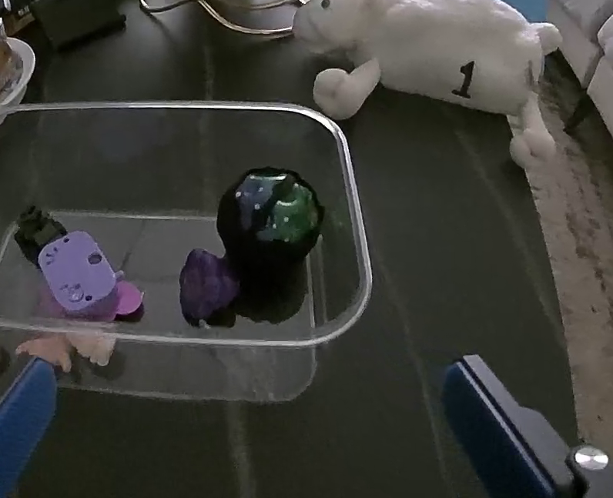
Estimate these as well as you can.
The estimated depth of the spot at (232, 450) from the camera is 23.8 centimetres.
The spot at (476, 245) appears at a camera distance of 34.9 centimetres.
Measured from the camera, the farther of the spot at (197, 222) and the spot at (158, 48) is the spot at (158, 48).
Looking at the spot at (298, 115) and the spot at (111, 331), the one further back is the spot at (298, 115).
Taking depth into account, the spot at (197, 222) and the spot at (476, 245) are 21.0 centimetres apart.
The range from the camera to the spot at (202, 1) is 48.3 centimetres.
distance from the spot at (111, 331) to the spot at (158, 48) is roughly 40.1 centimetres
